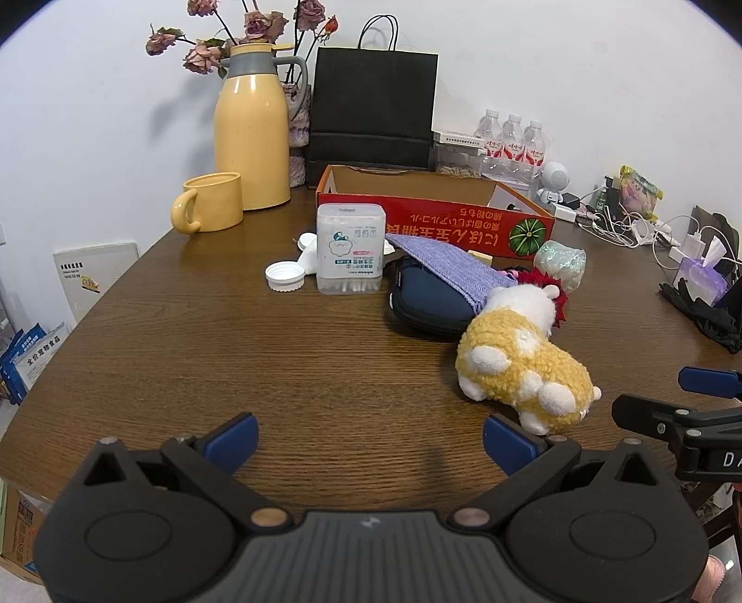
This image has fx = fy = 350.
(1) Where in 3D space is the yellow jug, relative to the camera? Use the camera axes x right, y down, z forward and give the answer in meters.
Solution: (-0.192, -0.340, 0.461)
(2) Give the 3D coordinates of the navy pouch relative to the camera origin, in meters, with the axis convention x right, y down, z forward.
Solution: (0.049, -0.031, 0.278)
